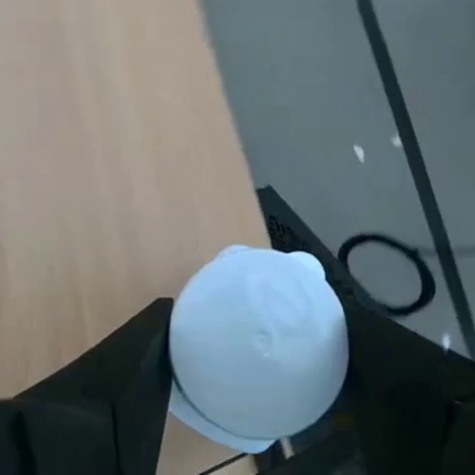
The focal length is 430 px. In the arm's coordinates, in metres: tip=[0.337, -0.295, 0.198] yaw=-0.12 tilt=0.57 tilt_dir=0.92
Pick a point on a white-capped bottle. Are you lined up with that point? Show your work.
White-capped bottle: pixel (259, 346)
Spot straight below the gripper: (248, 313)
Gap right in the image ≈ -0.008 m, ignoring height (the point only appears right of the landing spot because of the viewpoint)
Gap up in the image ≈ -0.005 m
Image right, in the arm's axes = (cos(yaw), sin(yaw)) = (cos(-0.12), sin(-0.12)) = (0.993, -0.120)
Image up, in the arm's axes = (-sin(yaw), cos(yaw)) = (0.120, 0.993)
Move = gap right × image right + gap up × image up = -0.008 × (0.993, -0.120) + (-0.005) × (0.120, 0.993) = (-0.009, -0.004) m
Target = tip + move = (0.337, -0.295) + (-0.009, -0.004) = (0.328, -0.299) m
Distance to move = √((-0.009)² + (-0.004)²) = 0.010 m
Lined up (within 0.02 m)? 0.010 < 0.02, so yes
